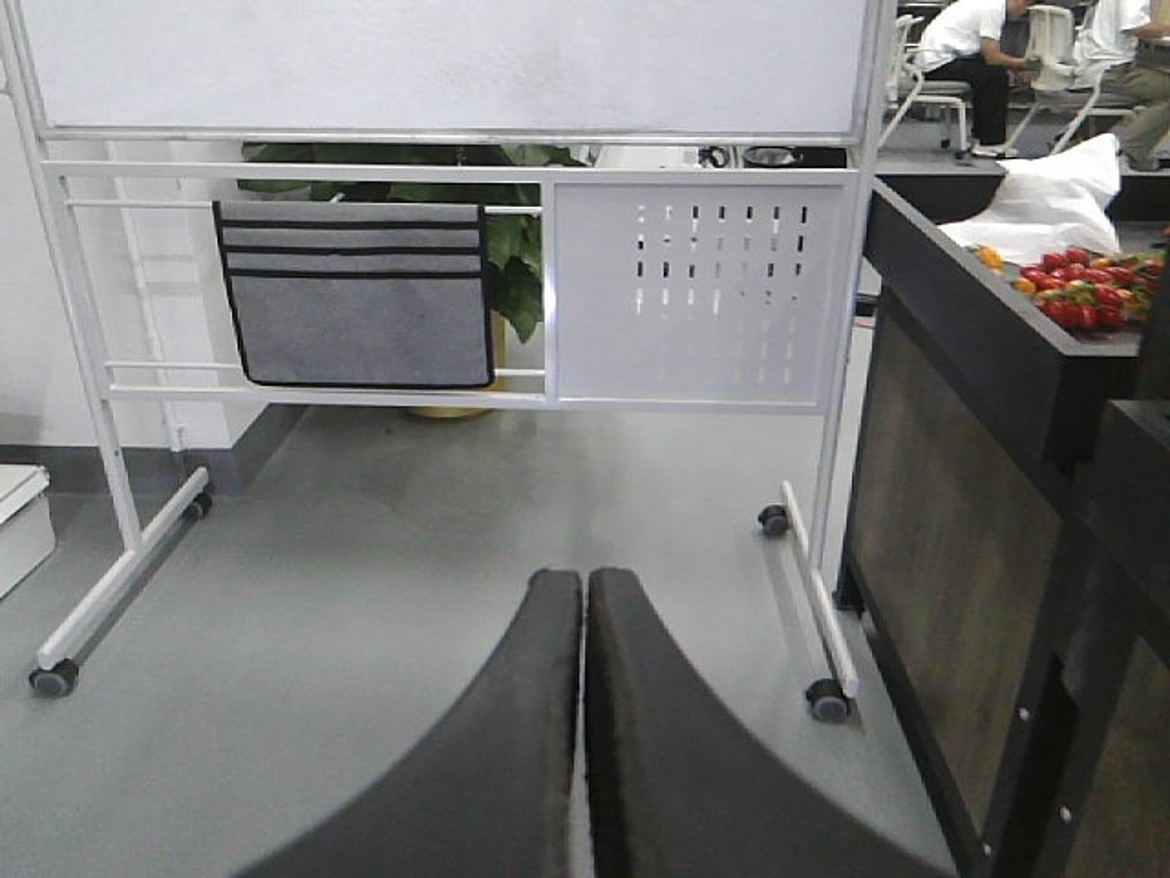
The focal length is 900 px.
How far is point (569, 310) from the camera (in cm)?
138.5
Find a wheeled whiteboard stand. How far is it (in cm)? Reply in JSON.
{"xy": [437, 75], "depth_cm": 124.0}
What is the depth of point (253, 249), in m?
1.355
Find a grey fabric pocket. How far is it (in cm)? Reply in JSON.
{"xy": [357, 291], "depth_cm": 137.3}
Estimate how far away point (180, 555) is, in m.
1.771
